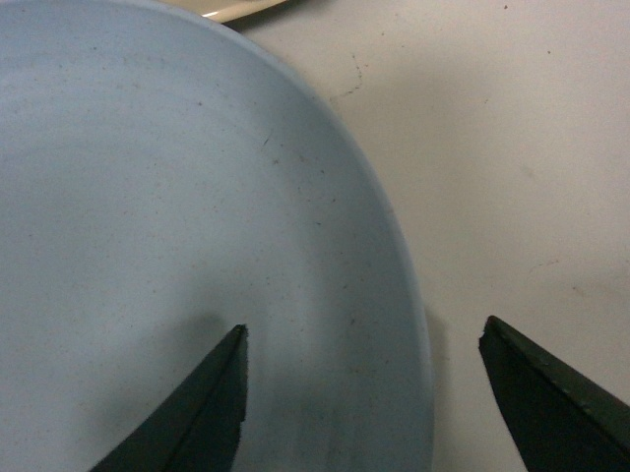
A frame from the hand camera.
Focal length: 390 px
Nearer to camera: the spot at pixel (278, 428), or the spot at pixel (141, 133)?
The spot at pixel (278, 428).

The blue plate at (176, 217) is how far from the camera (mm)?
121 mm.

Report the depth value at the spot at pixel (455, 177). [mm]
126 mm.

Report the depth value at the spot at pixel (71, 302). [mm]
117 mm.

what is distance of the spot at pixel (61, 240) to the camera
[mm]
122 mm.

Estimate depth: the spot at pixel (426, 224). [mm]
122 mm.

